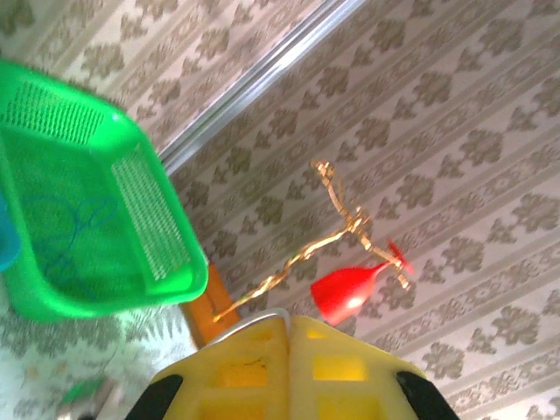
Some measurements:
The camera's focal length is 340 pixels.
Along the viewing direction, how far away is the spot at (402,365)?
6.7 centimeters
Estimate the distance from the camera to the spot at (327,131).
71.0 centimeters
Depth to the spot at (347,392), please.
5.9 centimeters
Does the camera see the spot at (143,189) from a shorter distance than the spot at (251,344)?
no
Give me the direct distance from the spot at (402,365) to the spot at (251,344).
3.2 centimeters
